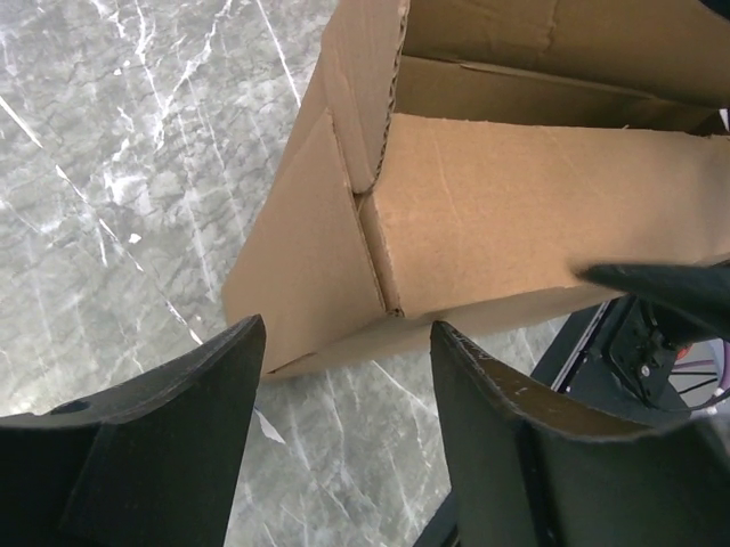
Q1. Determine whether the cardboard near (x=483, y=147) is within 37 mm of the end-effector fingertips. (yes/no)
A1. No.

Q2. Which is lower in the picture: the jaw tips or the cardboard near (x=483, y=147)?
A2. The jaw tips.

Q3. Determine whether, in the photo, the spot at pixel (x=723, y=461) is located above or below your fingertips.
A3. Below.

